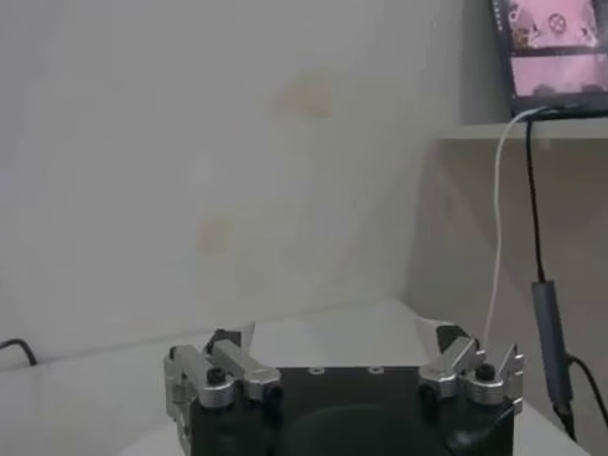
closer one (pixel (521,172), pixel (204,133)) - pixel (204,133)
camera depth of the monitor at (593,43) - 629 mm
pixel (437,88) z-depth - 633 mm
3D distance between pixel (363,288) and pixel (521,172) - 334 mm
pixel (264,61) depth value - 562 mm
